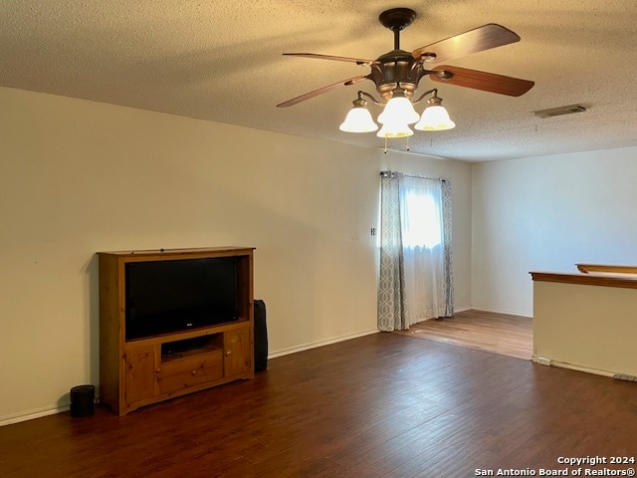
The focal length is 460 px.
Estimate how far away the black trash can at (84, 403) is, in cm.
323.8
